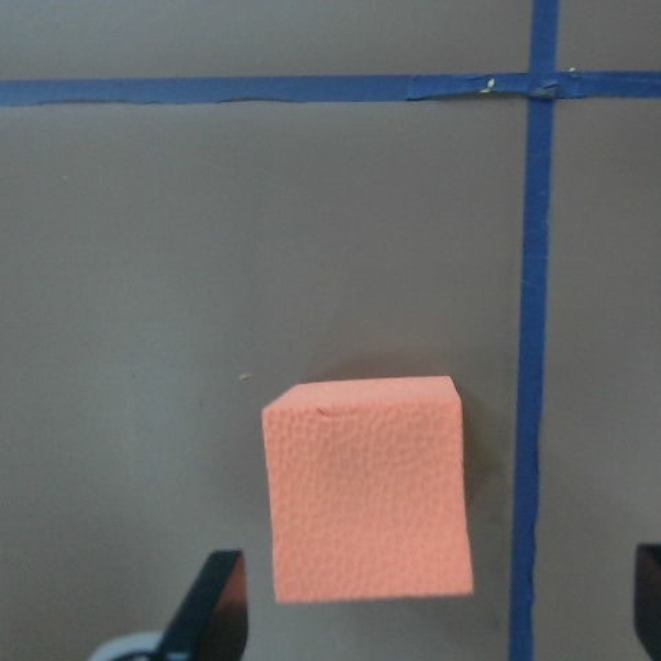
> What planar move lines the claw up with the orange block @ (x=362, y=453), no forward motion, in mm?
Shift 20 millimetres to the left and 19 millimetres up.
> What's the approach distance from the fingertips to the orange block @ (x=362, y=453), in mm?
The orange block @ (x=362, y=453) is 29 millimetres ahead.
